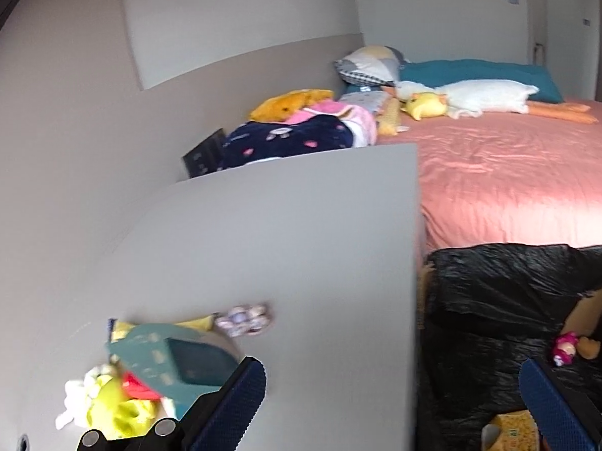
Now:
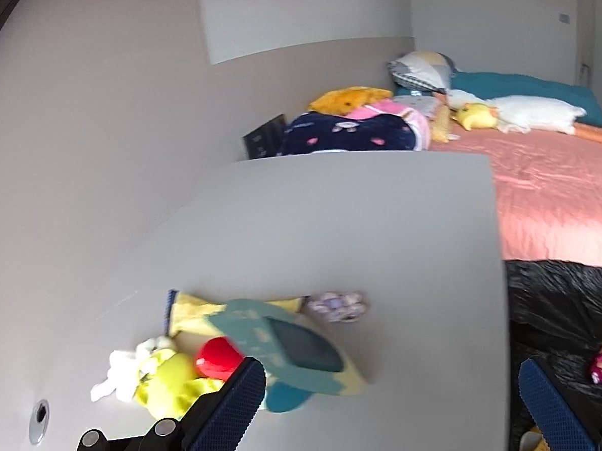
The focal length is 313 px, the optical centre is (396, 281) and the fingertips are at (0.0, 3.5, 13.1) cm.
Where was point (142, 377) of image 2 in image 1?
[91, 403]
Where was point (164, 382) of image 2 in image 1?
[104, 405]
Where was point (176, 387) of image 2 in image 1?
[113, 409]
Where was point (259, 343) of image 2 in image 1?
[153, 364]
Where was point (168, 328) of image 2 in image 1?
[110, 355]
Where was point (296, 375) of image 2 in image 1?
[186, 392]
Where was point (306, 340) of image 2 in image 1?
[205, 357]
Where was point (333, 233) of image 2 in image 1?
[250, 246]
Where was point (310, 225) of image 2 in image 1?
[231, 241]
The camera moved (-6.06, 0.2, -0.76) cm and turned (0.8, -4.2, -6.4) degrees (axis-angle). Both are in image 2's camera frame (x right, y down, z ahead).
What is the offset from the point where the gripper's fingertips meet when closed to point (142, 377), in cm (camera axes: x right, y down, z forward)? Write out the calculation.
Match in image 1: (91, 403)
Lens distortion: too large to triangulate
Depth by eye ~ 18.2 cm
Right of the camera ~ -20.7 cm
Down from the camera ~ 7.9 cm
From the fingertips = (right, down, depth) - fingertips = (-20.7, 7.9, 18.2) - (0.0, 3.5, 13.1) = (-20.7, 4.4, 5.1) cm
Would closing now pinch that exact spot? no
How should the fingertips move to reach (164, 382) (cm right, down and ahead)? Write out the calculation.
Match in image 1: (104, 405)
Lens distortion: too large to triangulate
Depth by eye ~ 16.4 cm
Right of the camera ~ -16.1 cm
Down from the camera ~ 7.0 cm
From the fingertips = (right, down, depth) - fingertips = (-16.1, 7.0, 16.4) - (0.0, 3.5, 13.1) = (-16.1, 3.5, 3.3) cm
Would closing now pinch that exact spot? no
